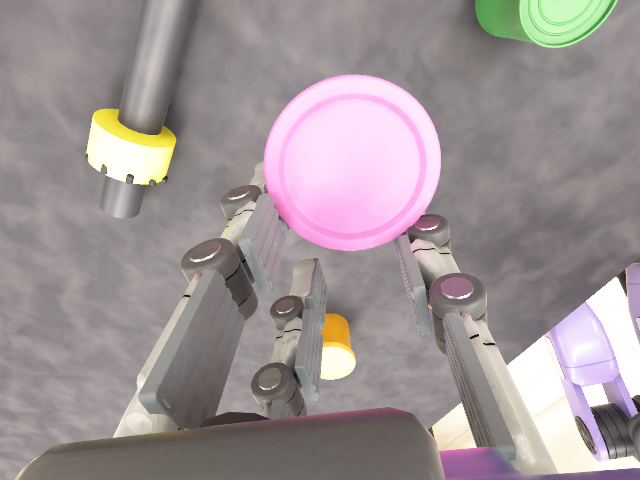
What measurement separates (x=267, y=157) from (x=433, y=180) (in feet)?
0.186

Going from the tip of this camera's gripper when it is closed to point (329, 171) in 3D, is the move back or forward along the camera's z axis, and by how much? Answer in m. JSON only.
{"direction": "back", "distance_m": 0.027}

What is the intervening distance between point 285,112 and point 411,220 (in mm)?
57

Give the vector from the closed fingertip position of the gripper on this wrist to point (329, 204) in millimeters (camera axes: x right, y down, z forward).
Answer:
(-8, -15, -22)

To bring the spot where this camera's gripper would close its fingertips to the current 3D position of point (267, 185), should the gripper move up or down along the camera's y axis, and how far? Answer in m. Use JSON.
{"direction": "up", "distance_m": 0.021}

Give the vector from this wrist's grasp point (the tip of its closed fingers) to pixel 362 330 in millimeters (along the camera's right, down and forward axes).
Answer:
(52, 133, 394)

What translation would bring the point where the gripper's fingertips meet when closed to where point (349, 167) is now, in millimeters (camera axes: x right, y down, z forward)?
(-2, -27, -28)

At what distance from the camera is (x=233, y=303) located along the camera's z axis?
0.316ft

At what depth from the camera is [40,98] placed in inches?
14.66

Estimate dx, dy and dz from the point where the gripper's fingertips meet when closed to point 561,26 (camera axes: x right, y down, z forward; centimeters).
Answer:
(15.7, -15.1, 10.3)

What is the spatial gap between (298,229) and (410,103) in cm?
5.6

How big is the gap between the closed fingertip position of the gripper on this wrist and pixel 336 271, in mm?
337

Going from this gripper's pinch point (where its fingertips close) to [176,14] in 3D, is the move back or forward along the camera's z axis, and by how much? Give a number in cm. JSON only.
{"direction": "forward", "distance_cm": 14.5}

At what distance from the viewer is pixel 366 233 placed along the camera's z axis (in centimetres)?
13.5

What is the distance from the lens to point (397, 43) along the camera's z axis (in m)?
0.340

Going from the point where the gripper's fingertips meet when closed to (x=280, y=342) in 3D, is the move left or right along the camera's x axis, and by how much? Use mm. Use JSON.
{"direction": "left", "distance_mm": 28}

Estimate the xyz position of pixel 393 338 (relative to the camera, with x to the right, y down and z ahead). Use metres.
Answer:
(0.111, 0.149, 0.556)

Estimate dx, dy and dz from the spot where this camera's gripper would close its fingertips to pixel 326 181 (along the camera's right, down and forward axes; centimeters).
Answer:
(-1.0, -2.2, -2.6)

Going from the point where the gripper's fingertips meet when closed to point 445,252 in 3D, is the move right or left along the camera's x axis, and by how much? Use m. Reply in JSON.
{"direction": "right", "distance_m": 0.031}

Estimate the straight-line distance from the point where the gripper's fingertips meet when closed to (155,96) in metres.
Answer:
0.272
